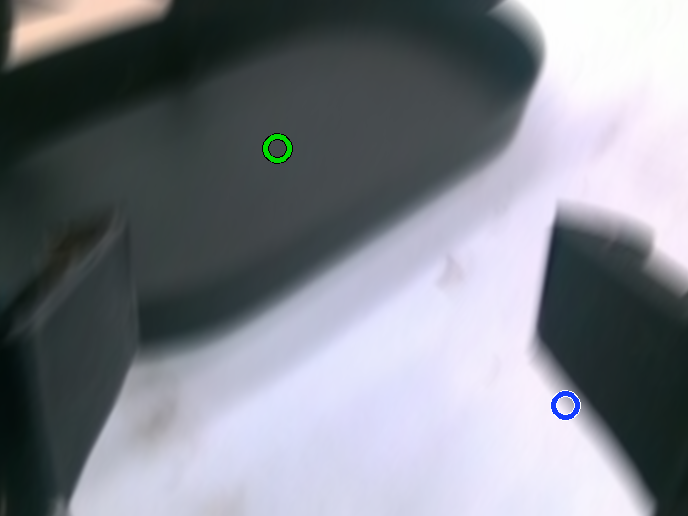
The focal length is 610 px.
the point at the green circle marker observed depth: 27.4 centimeters
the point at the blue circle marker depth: 20.4 centimeters
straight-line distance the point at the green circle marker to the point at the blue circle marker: 15.6 centimeters
